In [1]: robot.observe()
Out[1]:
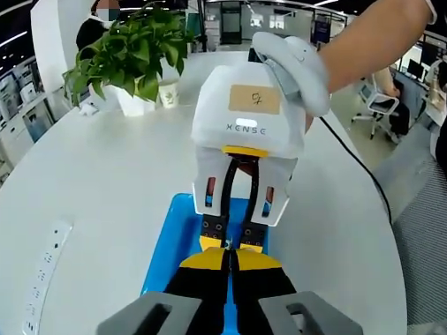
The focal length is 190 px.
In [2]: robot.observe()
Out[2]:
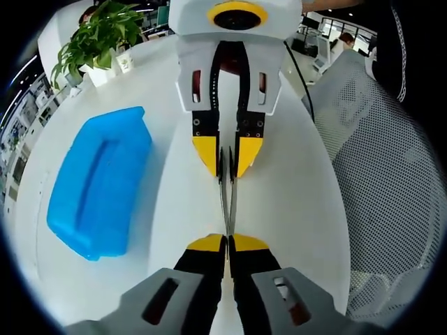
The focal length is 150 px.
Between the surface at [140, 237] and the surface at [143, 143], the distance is 10.8 cm.
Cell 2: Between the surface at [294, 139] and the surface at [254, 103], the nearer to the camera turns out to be the surface at [254, 103].
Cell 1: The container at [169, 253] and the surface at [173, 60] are 44.8 cm apart.
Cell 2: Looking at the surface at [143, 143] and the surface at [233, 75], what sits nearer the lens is the surface at [143, 143].
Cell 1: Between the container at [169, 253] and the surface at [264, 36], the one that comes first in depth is the surface at [264, 36].
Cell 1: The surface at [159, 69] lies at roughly 42.7 cm from the camera.
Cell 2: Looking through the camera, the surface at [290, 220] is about 13.0 cm away.
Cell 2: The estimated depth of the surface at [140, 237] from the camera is 11.8 cm.
